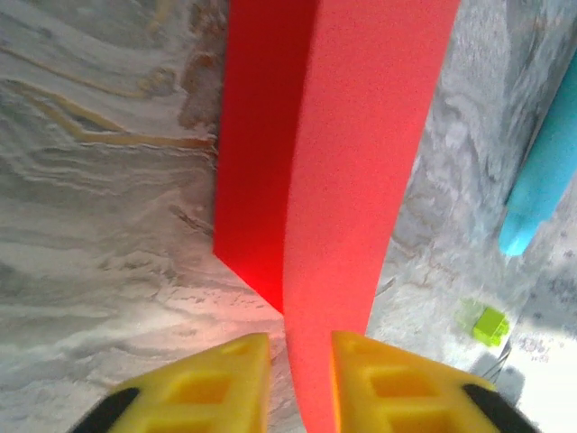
Operator: In the actual world, pixel (6,280) is how far from pixel (22,237) in cm? No need to be exact. Just the number.
Robot: 1
Operator: What margin of depth does pixel (556,200) have over pixel (209,228) in cm? No need to be exact. Just the number.
Robot: 16
Operator: Quick one: pixel (23,19) nearer the lens than pixel (391,253)?
Robot: Yes
Operator: How far back from the lens is pixel (169,334) in cm? No need to be exact. Just the number.
Robot: 11
Operator: From where this photo was taken, how far away is pixel (22,237) in cm? No need to be exact. Just the number.
Robot: 8
Operator: What depth would a depth sensor at the camera report for pixel (6,280) in cm? No need to be exact. Just the number.
Robot: 8
Operator: Give an estimate of the distance between pixel (169,334) and pixel (556,200). Measure in cm. No need to be exact. Just the number.
Robot: 29
